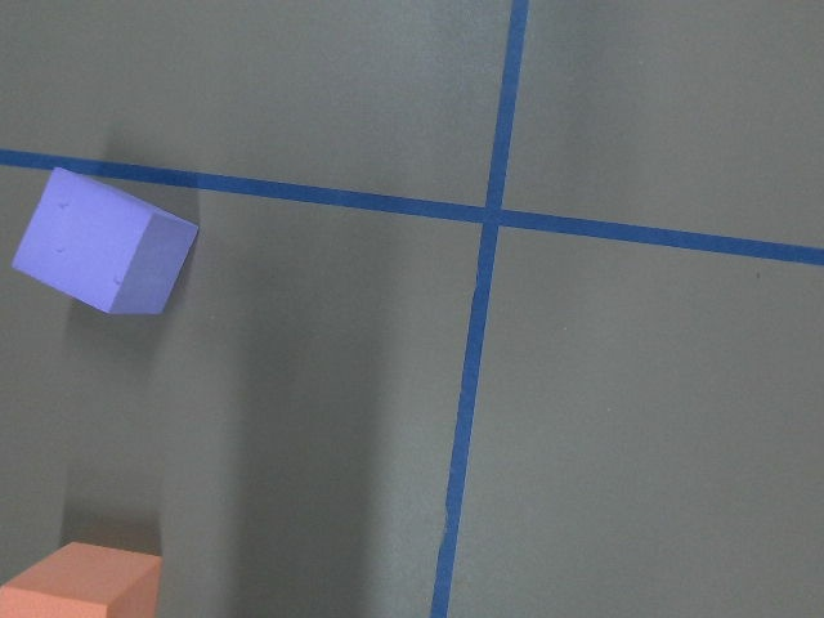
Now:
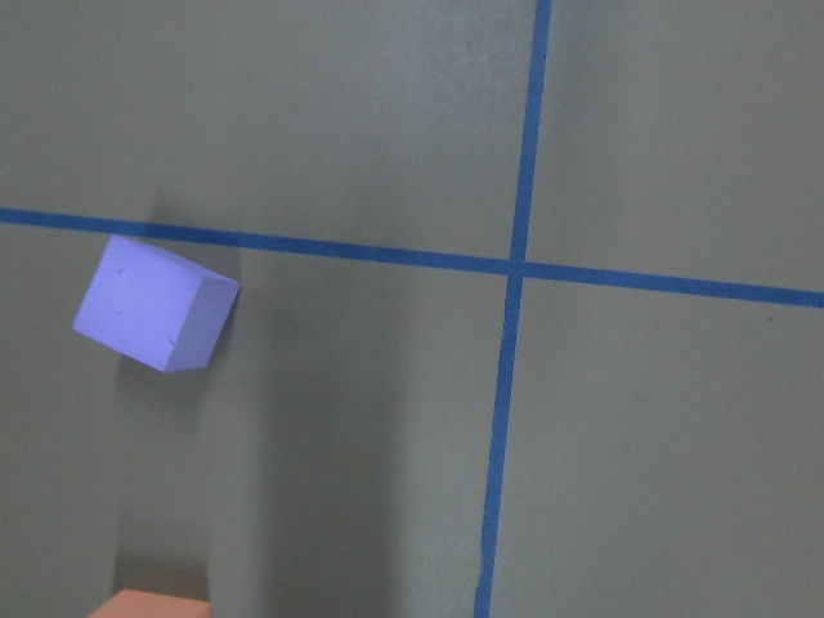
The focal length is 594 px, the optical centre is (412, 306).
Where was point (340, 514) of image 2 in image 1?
[301, 471]
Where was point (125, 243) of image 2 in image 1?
[69, 177]
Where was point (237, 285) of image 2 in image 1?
[195, 227]
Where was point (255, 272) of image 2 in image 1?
[215, 215]
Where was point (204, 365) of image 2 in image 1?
[158, 311]
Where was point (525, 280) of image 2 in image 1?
[501, 228]
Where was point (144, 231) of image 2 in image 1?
[97, 169]
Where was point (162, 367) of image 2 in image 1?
[107, 308]
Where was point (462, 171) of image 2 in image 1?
[437, 111]
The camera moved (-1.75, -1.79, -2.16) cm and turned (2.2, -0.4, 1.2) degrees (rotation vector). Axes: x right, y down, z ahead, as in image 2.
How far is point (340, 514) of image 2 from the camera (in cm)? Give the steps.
In image 1: (301, 471)
Lens distortion: small
With the camera's turn undone = (301, 471) rotated by (-2.2, 0.4, -1.2) degrees = (308, 498)
Disparity in x = 308 − 340 = -32 px
Pixels from centre = 308 − 412 = -104 px
Depth = (focal length × move right − pixels from centre × move ahead) ÷ disparity = (594 × (-1.75) − (-104) × (-2.16)) ÷ (-32) = (-1039.5 − 224.64) ÷ (-32) = -1264.14 ÷ (-32) = 39.5 cm
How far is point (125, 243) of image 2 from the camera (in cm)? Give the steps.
In image 1: (69, 177)
Lens distortion: small
With the camera's turn undone = (69, 177) rotated by (-2.2, 0.4, -1.2) degrees = (75, 208)
Disparity in x = 75 − 125 = -50 px
Pixels from centre = 75 − 412 = -337 px
Depth = (focal length × move right − pixels from centre × move ahead) ÷ disparity = (594 × (-1.75) − (-337) × (-2.16)) ÷ (-50) = (-1039.5 − 727.92) ÷ (-50) = -1767.42 ÷ (-50) = 35.3 cm
